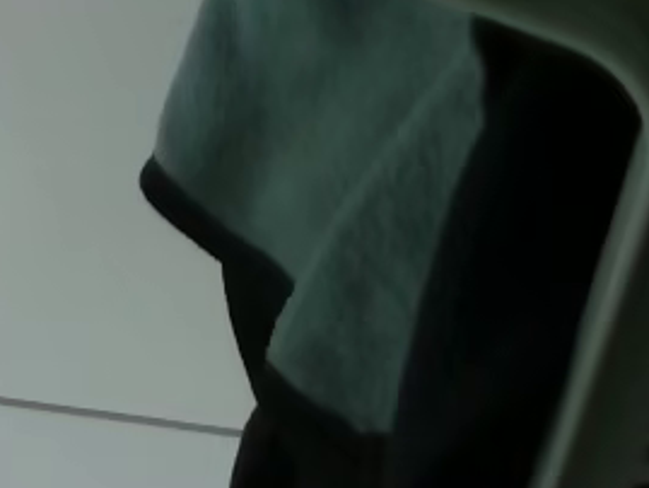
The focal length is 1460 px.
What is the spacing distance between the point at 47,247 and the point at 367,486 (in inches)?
14.25

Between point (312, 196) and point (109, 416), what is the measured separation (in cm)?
37.0

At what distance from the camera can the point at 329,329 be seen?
275 millimetres

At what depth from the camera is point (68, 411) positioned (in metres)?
0.672

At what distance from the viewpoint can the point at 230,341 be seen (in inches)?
25.11

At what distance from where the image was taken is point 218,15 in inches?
13.34

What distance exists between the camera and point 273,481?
0.296m

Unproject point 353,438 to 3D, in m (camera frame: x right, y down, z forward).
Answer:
(0.005, 0.036, 0.274)

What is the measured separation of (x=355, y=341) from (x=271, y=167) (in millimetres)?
74

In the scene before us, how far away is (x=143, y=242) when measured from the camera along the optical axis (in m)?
0.602

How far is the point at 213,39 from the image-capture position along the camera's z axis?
33.8cm

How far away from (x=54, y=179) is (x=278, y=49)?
0.907 ft

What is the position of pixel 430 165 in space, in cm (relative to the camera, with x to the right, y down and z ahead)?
(1.9, -1.4, 26.2)

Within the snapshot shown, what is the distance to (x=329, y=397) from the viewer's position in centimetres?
27.7

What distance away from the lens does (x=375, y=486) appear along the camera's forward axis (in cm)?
26.9

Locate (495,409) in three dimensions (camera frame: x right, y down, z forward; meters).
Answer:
(0.027, 0.026, 0.231)

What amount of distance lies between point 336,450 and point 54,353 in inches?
15.46
